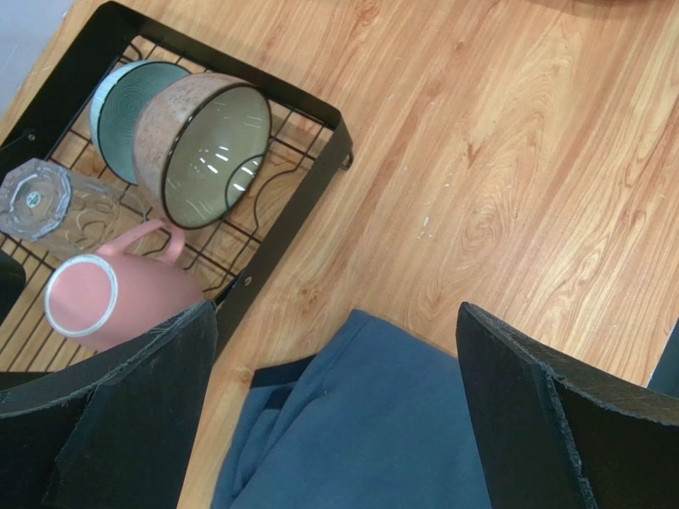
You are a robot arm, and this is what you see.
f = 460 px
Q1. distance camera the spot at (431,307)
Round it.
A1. about 39 centimeters

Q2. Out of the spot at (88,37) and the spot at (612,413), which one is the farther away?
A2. the spot at (88,37)

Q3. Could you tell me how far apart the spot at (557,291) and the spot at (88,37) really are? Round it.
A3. about 50 centimeters

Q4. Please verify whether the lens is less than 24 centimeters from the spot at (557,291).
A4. no

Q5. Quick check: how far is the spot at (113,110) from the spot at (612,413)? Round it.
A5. about 40 centimeters

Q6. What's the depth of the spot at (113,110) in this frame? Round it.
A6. about 37 centimeters

